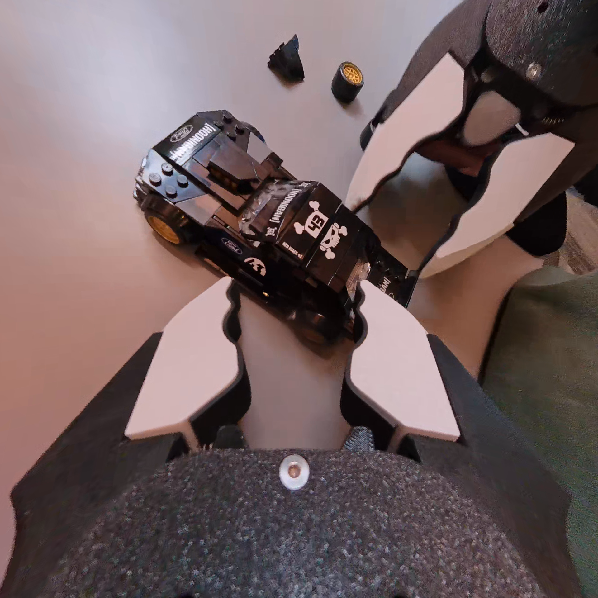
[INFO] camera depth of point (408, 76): 134 mm
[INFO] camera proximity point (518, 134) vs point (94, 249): Point (94, 249)
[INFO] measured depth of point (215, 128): 130 mm
